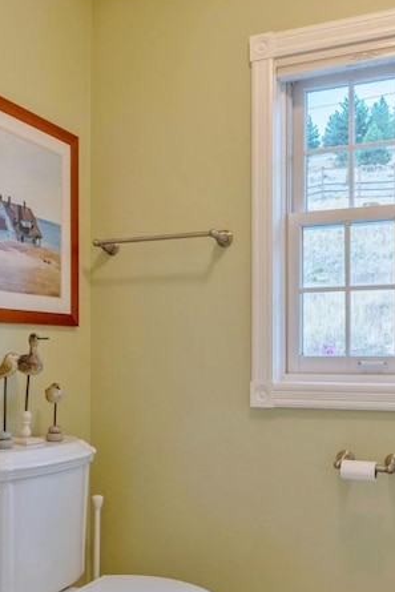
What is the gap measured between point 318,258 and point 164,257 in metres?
0.55

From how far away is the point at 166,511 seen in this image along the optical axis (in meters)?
2.08

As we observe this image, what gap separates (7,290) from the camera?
76.2 inches

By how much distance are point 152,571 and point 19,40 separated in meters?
1.84

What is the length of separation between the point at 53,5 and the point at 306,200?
3.62ft

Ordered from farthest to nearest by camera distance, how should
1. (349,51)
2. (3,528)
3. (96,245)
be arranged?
1. (96,245)
2. (349,51)
3. (3,528)

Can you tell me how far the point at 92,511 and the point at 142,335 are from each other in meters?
0.68

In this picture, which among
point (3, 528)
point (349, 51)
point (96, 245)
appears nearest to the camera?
point (3, 528)

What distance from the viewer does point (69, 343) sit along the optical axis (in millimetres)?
2200

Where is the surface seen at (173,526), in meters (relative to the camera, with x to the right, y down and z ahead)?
(-0.08, 0.82, 2.06)

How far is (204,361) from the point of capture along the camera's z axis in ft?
6.80

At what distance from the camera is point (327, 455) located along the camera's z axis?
183 cm

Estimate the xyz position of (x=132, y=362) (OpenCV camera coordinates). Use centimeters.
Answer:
(-23, 25, 221)

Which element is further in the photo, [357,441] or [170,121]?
[170,121]

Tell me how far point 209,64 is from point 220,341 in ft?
3.16

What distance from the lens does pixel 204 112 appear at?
2146mm

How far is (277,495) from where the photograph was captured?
190 centimetres

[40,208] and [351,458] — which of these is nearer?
[351,458]

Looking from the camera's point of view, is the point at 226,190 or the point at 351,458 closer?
the point at 351,458

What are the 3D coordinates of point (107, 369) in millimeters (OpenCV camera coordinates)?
(-328, 281, 2253)

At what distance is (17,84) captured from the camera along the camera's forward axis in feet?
6.73

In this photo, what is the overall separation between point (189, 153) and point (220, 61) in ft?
1.07

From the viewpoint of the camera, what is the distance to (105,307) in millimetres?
2275
